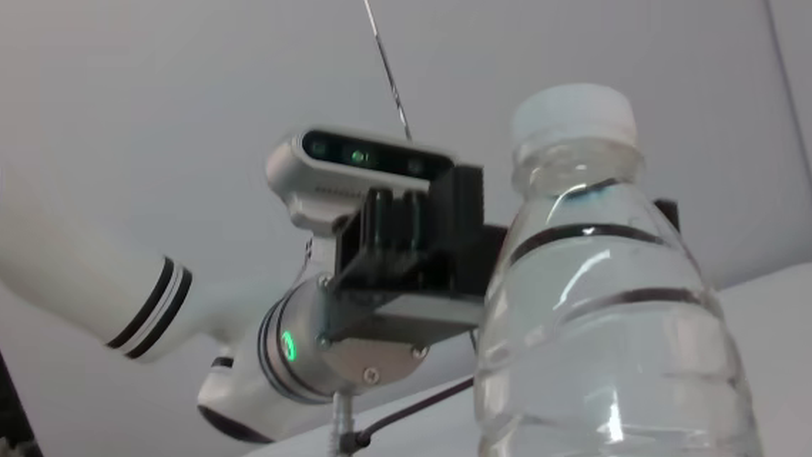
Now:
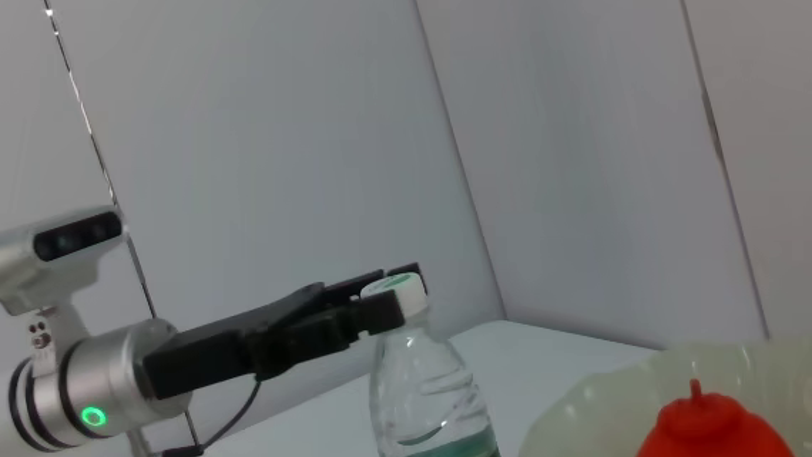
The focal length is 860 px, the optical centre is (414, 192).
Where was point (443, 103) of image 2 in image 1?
[766, 3]
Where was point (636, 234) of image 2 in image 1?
out of view
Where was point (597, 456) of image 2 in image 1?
out of view
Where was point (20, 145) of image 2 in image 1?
[312, 56]
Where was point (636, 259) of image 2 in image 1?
out of view
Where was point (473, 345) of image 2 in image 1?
[785, 289]
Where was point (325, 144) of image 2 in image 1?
[620, 53]
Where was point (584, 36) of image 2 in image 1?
out of view
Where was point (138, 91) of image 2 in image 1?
out of view
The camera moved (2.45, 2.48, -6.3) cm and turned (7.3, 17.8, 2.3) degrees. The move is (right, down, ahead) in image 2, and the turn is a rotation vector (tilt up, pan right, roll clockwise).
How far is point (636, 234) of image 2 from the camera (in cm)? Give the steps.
Same point in image 1: out of view, so can't triangulate
Depth ≈ 73.1 cm
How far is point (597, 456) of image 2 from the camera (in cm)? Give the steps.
Same point in image 1: out of view, so can't triangulate
Depth ≈ 51.7 cm
